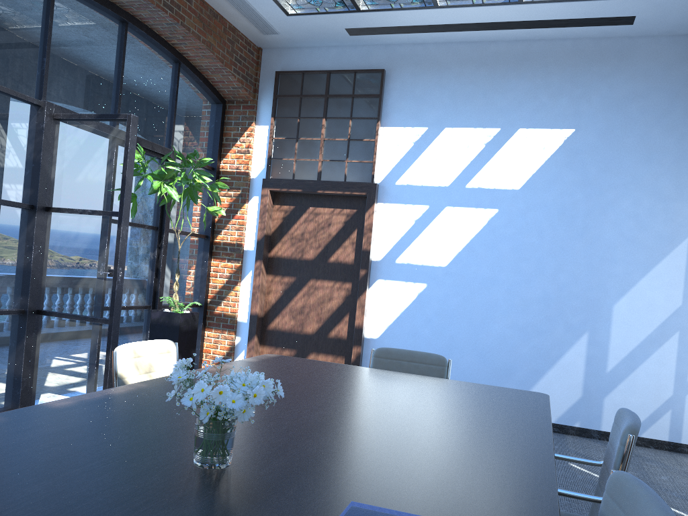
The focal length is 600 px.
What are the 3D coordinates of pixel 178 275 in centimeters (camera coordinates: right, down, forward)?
(-162, -6, 581)

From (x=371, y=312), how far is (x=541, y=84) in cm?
298

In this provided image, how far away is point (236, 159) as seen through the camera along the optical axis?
7170 millimetres

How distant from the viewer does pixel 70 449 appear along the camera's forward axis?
172 centimetres

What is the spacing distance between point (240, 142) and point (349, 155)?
1396mm

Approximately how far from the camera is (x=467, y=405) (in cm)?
291

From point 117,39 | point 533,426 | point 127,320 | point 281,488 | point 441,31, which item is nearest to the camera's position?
point 281,488

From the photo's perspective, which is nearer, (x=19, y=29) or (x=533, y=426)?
(x=533, y=426)

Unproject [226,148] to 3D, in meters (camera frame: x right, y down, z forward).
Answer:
(-1.43, -1.62, 7.21)

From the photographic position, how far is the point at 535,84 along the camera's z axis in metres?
6.16

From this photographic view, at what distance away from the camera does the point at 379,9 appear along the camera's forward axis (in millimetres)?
5829

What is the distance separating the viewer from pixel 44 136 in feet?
15.4

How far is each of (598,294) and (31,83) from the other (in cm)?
540

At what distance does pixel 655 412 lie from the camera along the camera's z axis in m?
5.75

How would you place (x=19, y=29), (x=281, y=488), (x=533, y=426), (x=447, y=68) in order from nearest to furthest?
(x=281, y=488) < (x=533, y=426) < (x=19, y=29) < (x=447, y=68)

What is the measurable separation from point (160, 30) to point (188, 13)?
0.33m

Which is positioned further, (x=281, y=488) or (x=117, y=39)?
(x=117, y=39)

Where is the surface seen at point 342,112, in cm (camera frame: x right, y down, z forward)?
(-1, -192, 676)

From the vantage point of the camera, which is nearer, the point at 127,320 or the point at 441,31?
the point at 127,320

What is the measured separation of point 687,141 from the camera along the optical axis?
18.7ft

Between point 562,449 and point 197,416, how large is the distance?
14.9ft

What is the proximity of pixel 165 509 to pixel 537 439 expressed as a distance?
154cm

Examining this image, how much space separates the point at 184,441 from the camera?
1.91 m
